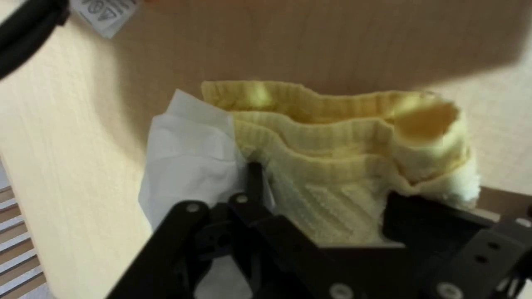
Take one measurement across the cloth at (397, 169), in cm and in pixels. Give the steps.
Actual size: about 10.5 cm
Edge pixels: (248, 159), (479, 175)
Size in pixels = sqrt((479 - 248)^2 + (175 - 159)^2) = 232 px
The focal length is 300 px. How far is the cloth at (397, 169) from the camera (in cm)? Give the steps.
Depth = focal length * actual size / size in pixels = 300 * 10.5 / 232 = 13.6 cm
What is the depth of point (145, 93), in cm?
21.4
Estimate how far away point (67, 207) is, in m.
0.365
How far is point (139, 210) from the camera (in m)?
0.287
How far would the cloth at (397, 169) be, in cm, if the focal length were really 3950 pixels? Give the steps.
Depth = focal length * actual size / size in pixels = 3950 * 10.5 / 232 = 178.8 cm
